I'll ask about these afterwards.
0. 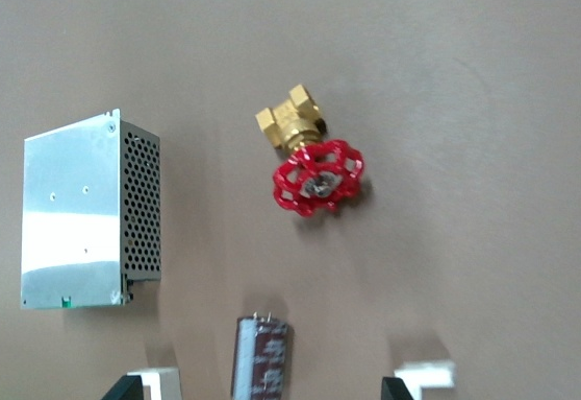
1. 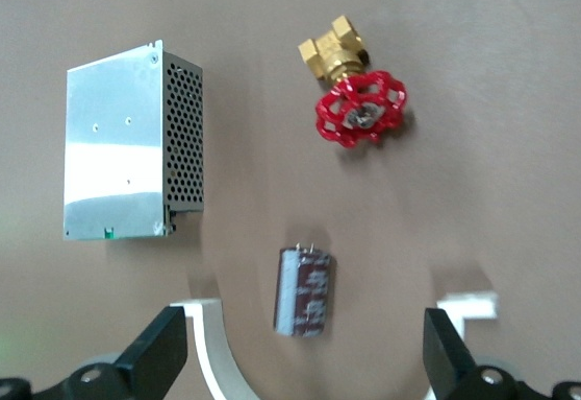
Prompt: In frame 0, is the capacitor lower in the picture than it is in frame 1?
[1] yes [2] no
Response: 1

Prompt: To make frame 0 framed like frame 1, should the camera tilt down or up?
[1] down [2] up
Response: 1

